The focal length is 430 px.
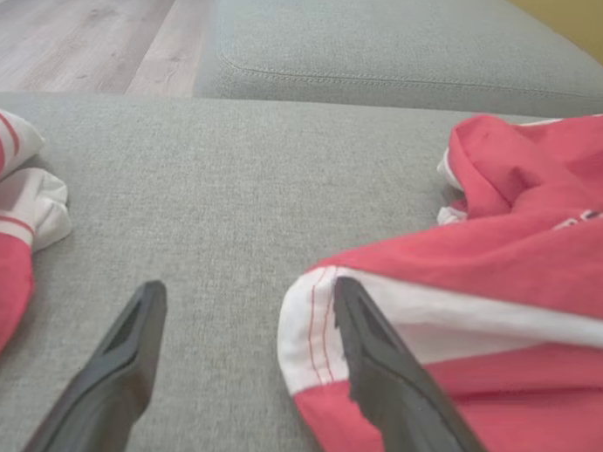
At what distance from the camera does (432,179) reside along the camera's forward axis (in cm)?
26.2

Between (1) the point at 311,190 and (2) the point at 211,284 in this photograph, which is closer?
(2) the point at 211,284

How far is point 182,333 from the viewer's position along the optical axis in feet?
0.520

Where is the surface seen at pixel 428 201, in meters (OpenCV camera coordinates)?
(0.068, -0.013, 0.243)

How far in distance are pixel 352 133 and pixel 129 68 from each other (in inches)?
48.07

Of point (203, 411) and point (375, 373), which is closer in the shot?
point (375, 373)

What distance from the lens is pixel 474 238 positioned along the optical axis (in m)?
0.144

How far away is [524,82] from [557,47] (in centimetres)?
12.9

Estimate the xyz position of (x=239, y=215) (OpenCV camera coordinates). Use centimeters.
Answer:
(-3.2, -0.6, 21.6)

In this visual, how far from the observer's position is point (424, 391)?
74 mm

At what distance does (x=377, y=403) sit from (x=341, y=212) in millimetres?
152

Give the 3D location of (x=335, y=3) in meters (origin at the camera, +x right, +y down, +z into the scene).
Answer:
(0.046, -0.310, 0.625)

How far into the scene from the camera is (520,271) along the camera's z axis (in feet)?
0.428

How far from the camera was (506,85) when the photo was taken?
0.545 m

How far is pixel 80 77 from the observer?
1.214 metres

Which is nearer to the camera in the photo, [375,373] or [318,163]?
[375,373]

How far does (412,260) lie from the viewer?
139 millimetres

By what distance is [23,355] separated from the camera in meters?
0.143

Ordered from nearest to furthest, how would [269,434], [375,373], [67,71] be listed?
[375,373] → [269,434] → [67,71]

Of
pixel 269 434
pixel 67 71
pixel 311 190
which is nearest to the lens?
pixel 269 434

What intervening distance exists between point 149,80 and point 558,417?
1.330m

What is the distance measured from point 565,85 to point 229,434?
599mm

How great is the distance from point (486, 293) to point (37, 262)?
0.178 meters
